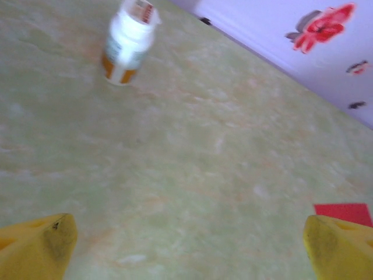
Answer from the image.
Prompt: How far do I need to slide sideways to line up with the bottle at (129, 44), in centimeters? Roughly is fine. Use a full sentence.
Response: The side offset from the fingertips to the bottle at (129, 44) works out to 7 cm left.

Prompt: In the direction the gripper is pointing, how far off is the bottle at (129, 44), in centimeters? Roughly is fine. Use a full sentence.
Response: For the fingertips to be even with the bottle at (129, 44), the arm must advance 20 cm.

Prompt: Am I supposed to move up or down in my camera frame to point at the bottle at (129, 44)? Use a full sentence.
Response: For the fingers to point right at the bottle at (129, 44), the wrist-cam view says move up.

